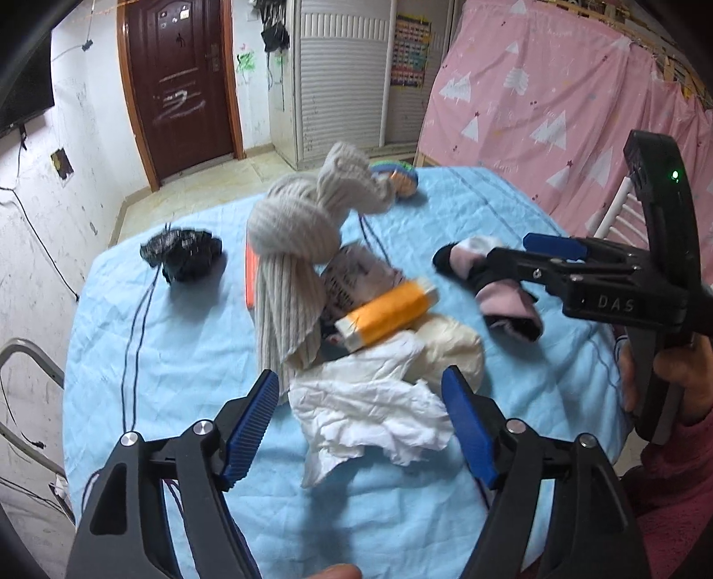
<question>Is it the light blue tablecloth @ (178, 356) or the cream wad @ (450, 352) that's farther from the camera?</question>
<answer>The light blue tablecloth is further away.</answer>
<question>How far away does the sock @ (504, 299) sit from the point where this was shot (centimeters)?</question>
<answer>I'd say 14.3cm.</answer>
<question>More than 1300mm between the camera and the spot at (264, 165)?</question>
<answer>yes</answer>
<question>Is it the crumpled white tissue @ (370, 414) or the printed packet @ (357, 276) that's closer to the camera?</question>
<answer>The crumpled white tissue, by the look of it.</answer>
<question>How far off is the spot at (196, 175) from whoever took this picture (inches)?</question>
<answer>About 73.3in.</answer>
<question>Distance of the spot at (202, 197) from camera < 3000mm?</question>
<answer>yes</answer>
